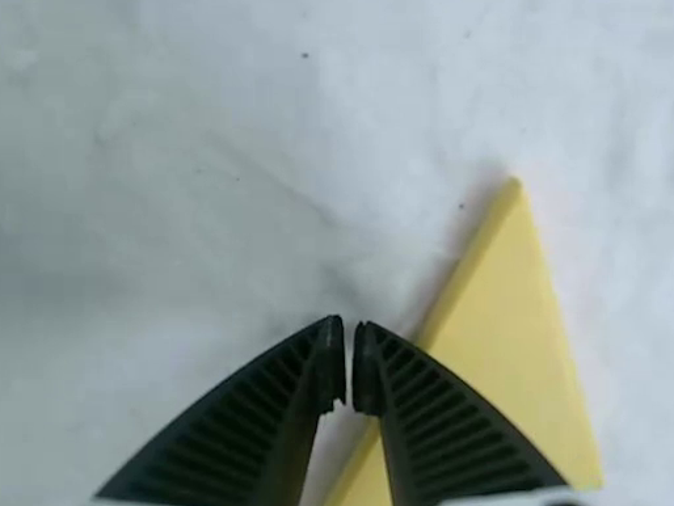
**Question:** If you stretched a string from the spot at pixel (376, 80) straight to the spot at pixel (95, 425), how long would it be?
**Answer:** Roughly 100 mm.

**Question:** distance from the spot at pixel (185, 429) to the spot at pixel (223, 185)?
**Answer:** I get 47 mm.

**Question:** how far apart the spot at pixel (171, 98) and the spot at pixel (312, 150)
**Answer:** It's about 28 mm.

